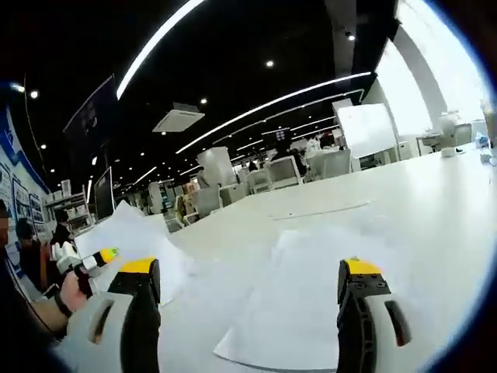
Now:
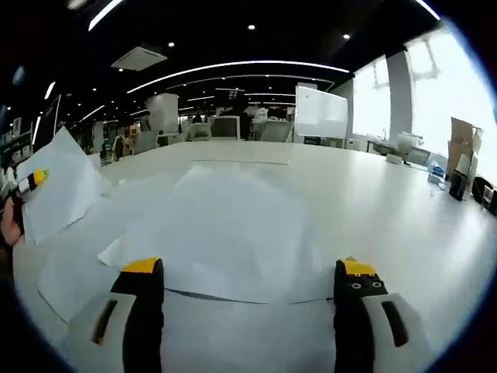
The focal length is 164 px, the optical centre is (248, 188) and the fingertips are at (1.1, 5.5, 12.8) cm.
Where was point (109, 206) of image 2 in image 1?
[202, 286]
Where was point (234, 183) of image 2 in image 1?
[331, 241]
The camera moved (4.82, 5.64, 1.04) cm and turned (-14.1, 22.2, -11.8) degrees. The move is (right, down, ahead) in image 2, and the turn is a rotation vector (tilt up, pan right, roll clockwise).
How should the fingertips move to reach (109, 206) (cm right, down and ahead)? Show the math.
Same point in image 1: (202, 286)
Lens distortion: too large to triangulate
Estimated depth ≈ 20.1 cm
Right of the camera ≈ -23.7 cm
Down from the camera ≈ 3.0 cm
Offset = (right, down, depth) − fingertips = (-23.7, 3.0, 20.1) − (1.1, 5.5, 12.8) = (-24.8, -2.5, 7.3) cm
Would closing now pinch that exact spot? no
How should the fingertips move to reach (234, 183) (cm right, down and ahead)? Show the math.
Same point in image 1: (331, 241)
Lens distortion: too large to triangulate
Estimated depth ≈ 30.3 cm
Right of the camera ≈ -2.6 cm
Down from the camera ≈ -1.1 cm
Offset = (right, down, depth) − fingertips = (-2.6, -1.1, 30.3) − (1.1, 5.5, 12.8) = (-3.7, -6.6, 17.5) cm
Would closing now pinch that exact spot? no
